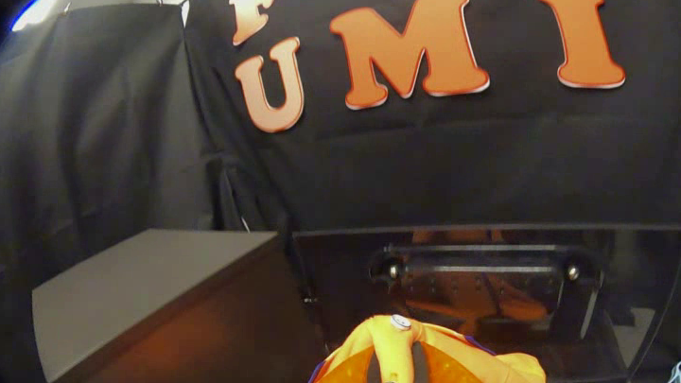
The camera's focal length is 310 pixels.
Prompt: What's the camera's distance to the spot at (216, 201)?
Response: I'd say 125.3 centimeters.

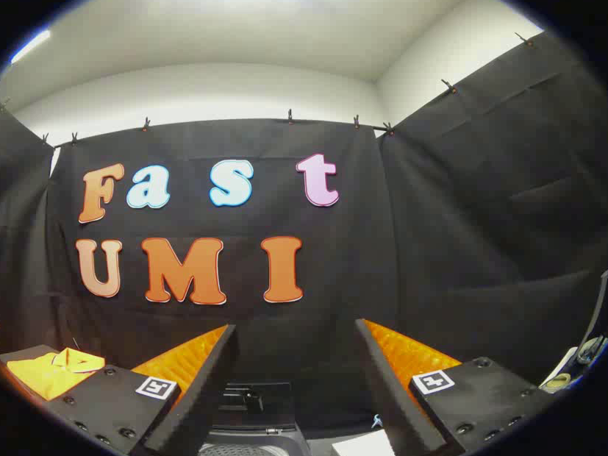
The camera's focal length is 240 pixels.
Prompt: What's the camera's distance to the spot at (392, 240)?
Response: I'd say 112.7 centimeters.

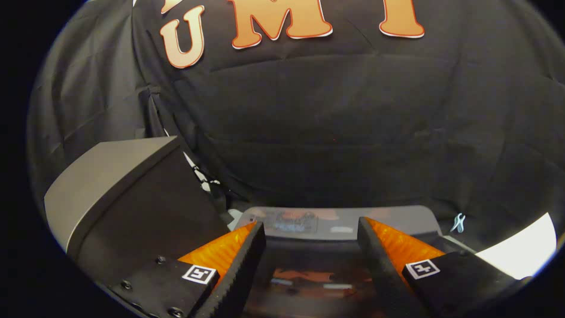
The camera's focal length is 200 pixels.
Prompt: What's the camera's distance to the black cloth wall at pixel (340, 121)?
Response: I'd say 69.2 centimeters.

